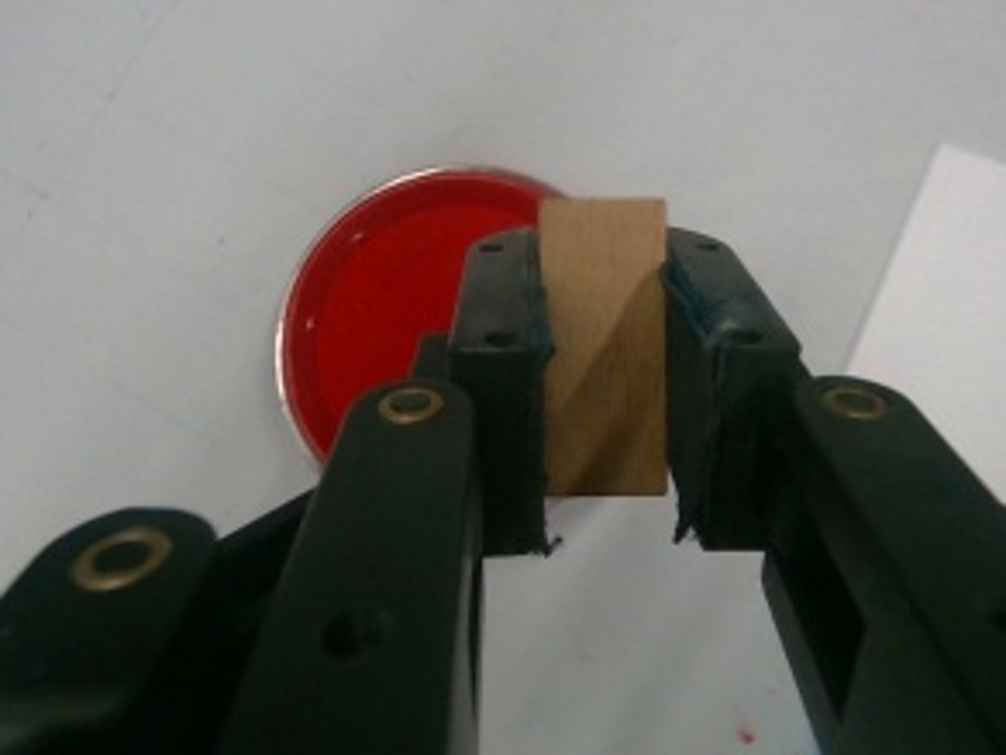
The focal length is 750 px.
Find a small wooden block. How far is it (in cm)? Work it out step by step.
Location: (601, 236)
Edge pixels: (602, 201), (602, 494)
Span in the image = 494 - 201 = 293 px
Real span ≈ 4.1 cm
Depth = focal length × real span / span in the image = 750 × 4.1 / 293 = 10.5 cm
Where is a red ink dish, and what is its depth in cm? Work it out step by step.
Location: (373, 284)
Edge pixels: (283, 398), (478, 170)
Span in the image = √((478 - 283)² + (398 - 170)²) = 300 px
Real span ≈ 6.5 cm
Depth = focal length × real span / span in the image = 750 × 6.5 / 300 = 16.2 cm
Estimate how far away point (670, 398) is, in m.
0.101
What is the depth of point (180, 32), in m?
0.189
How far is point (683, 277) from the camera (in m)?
0.097
